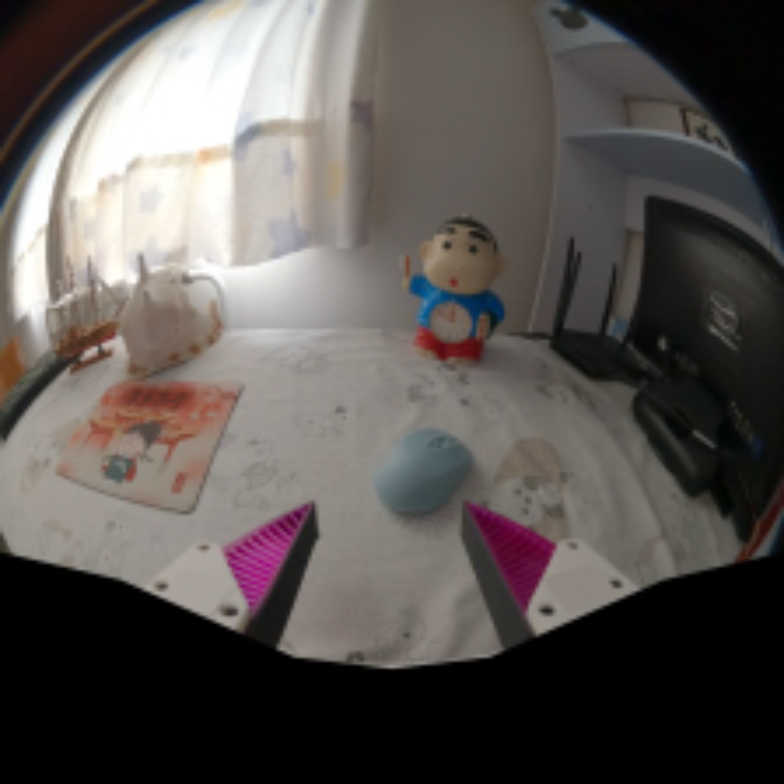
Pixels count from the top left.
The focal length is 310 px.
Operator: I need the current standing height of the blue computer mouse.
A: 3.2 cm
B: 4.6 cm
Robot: B
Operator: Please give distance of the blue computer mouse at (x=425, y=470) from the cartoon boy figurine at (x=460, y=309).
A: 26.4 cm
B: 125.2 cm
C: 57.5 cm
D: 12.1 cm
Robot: A
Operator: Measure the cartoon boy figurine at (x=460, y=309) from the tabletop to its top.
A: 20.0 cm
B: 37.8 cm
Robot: A
